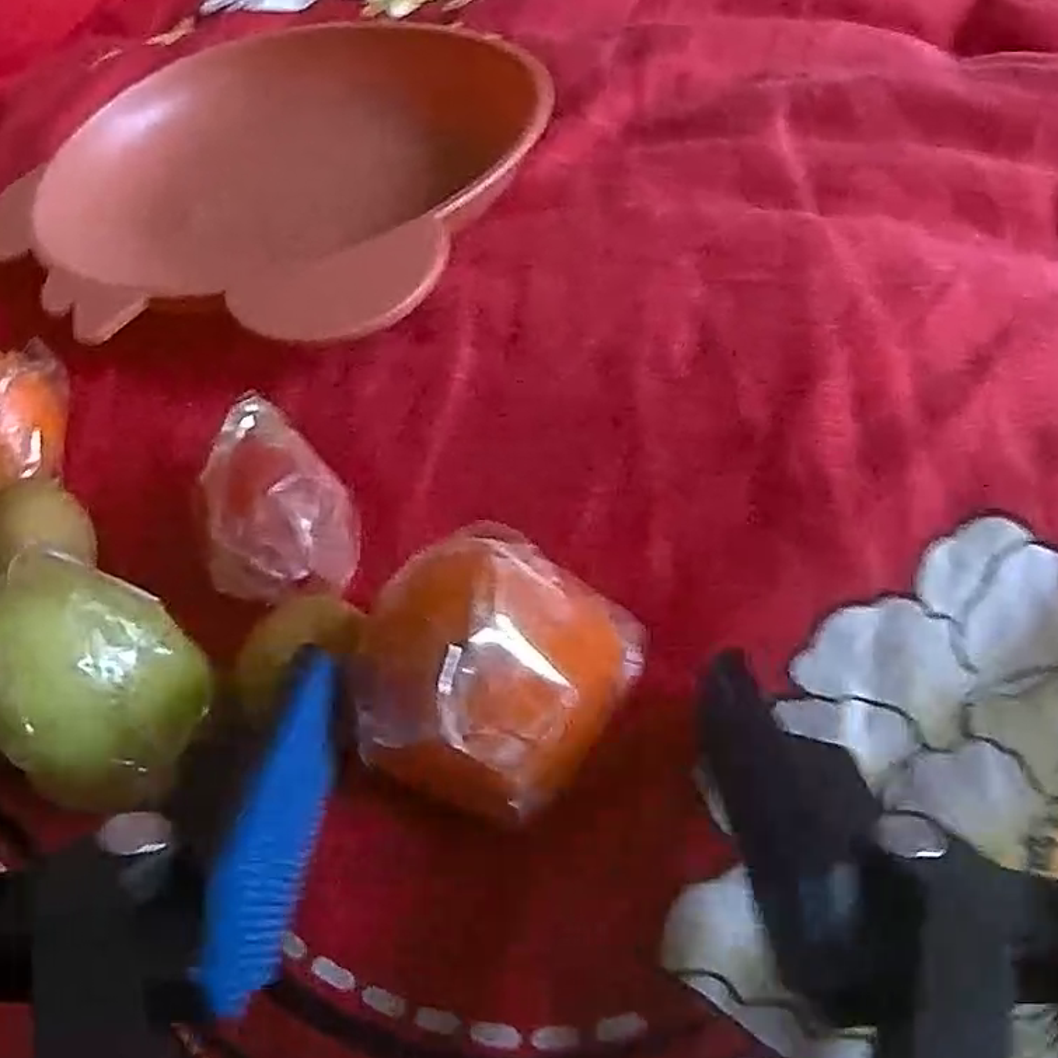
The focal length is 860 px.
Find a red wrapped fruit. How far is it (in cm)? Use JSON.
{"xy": [279, 513], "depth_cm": 14.1}
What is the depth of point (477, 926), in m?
0.108
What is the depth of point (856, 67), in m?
0.233
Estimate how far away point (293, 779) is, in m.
0.093
